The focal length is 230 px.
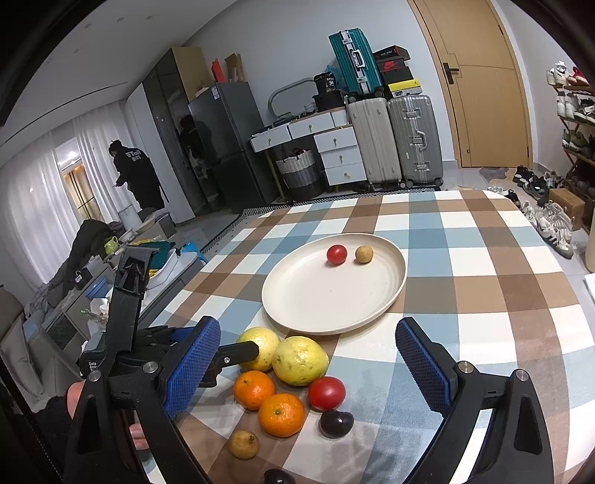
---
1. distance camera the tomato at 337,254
The tomato at 337,254 has a depth from the camera of 1.1 feet.
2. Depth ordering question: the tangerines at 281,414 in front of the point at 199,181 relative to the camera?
Yes.
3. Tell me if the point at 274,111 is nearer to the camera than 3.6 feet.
No.
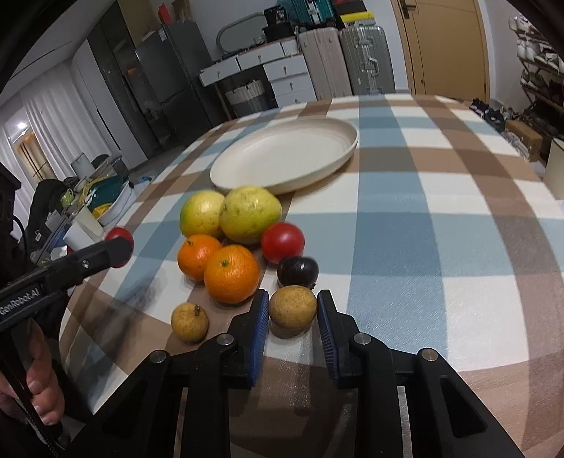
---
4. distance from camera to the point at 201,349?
Relative to the camera, the point at 201,349 sits at a depth of 0.2 feet.
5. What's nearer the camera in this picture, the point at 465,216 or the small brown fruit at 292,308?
Depth-wise, of the point at 465,216 and the small brown fruit at 292,308, the nearer is the small brown fruit at 292,308.
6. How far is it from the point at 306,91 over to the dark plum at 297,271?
The estimated distance from the dark plum at 297,271 to the point at 306,91 is 6.5 feet.
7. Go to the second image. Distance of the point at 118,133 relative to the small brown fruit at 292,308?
The 3D distance between the small brown fruit at 292,308 and the point at 118,133 comes to 12.9 feet.
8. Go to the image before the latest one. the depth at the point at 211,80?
Seen from the camera, the point at 211,80 lies at a depth of 7.0 feet.
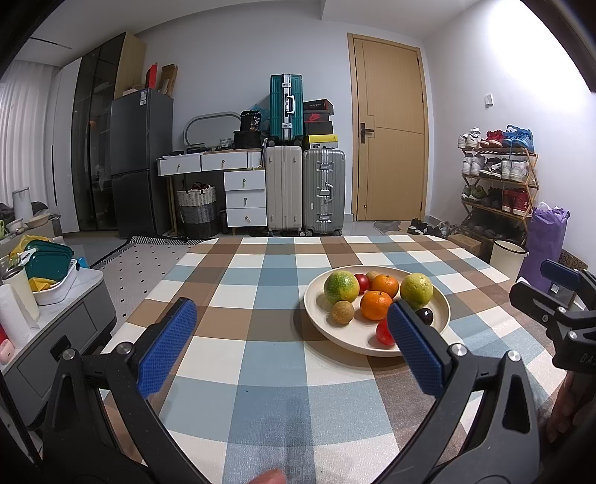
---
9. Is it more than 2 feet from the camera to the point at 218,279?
No.
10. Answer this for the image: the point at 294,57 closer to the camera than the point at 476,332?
No.
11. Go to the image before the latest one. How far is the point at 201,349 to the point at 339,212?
Taking depth into account, the point at 201,349 and the point at 339,212 are 0.5 feet apart.
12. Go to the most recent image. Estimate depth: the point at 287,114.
Relative to the camera, the point at 287,114 sits at a depth of 5.8 feet.
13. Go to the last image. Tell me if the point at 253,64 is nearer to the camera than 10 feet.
Yes.
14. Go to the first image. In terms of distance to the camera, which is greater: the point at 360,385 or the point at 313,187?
In terms of distance to the camera, between the point at 360,385 and the point at 313,187 the larger belongs to the point at 313,187.
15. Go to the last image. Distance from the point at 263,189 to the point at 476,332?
Between the point at 476,332 and the point at 263,189, the distance is 6.1 feet.
